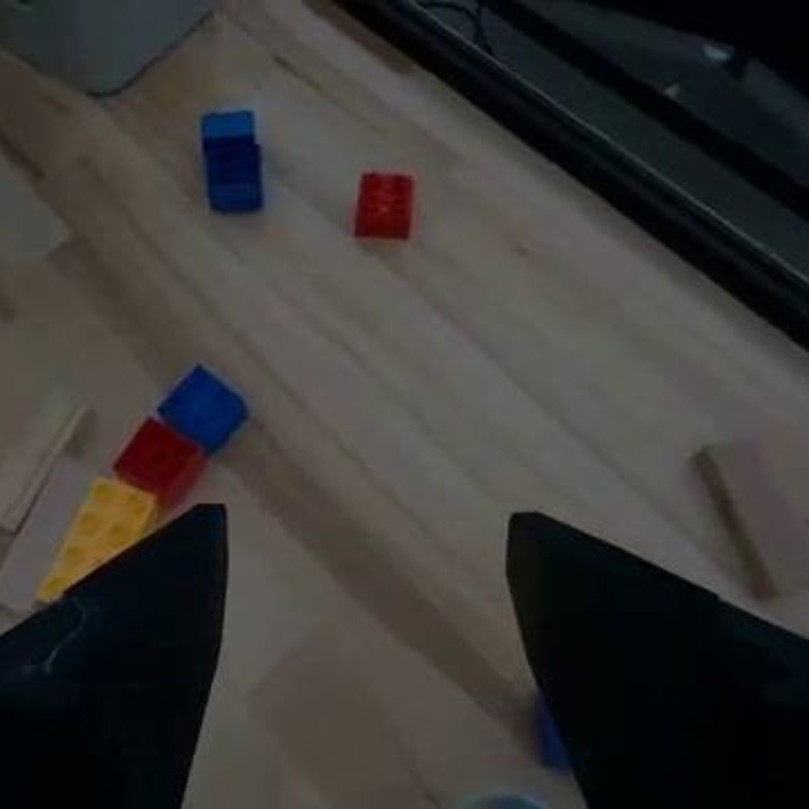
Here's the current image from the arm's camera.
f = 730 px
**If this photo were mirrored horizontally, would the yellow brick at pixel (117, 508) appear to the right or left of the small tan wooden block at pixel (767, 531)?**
right

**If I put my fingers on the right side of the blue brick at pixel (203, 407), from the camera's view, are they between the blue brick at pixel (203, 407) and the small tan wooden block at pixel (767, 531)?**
yes

